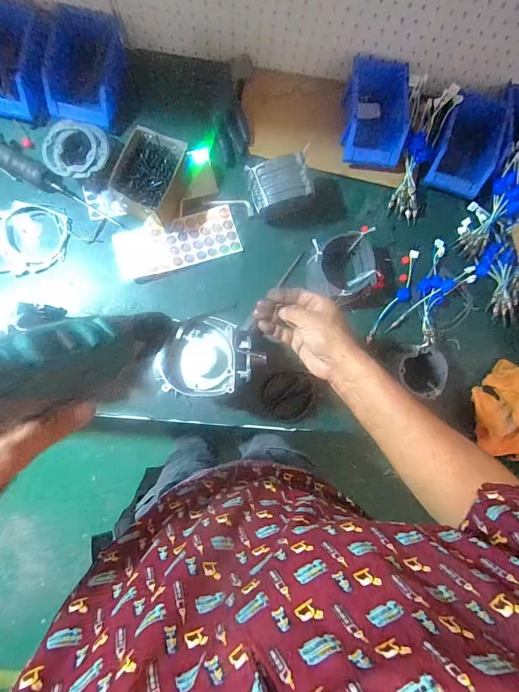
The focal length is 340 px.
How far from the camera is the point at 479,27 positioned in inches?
23.48

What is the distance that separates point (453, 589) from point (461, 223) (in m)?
0.761

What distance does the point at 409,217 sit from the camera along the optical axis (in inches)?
28.81

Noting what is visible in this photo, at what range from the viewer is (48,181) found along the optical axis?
0.665m

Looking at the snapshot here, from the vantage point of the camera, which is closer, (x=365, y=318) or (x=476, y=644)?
(x=476, y=644)

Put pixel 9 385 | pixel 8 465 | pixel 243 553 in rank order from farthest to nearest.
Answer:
1. pixel 243 553
2. pixel 8 465
3. pixel 9 385

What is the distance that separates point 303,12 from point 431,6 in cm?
21.5

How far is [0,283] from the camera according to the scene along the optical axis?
66.3cm

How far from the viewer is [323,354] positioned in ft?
1.353

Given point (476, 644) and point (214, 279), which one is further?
point (214, 279)

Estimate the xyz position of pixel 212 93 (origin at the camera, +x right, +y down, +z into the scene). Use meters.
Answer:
(-0.093, -0.501, 0.669)

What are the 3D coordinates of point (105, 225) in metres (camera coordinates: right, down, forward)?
(-0.316, -0.248, 0.695)

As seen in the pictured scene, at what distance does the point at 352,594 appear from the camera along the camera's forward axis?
0.638 ft

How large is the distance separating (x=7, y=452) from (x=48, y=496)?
1460 mm

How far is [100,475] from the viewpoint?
55.39 inches

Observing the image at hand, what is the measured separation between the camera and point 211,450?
112.8 cm

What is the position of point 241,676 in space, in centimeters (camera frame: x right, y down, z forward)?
(-0.9, 16.1, 16.5)

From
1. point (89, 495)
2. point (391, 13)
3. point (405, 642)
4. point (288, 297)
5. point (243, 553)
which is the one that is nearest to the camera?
point (405, 642)

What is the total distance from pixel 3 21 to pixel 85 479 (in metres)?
1.411

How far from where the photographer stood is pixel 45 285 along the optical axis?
2.214 ft

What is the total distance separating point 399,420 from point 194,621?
0.874 ft

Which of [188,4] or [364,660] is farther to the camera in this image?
[188,4]

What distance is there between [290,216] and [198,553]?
637 millimetres
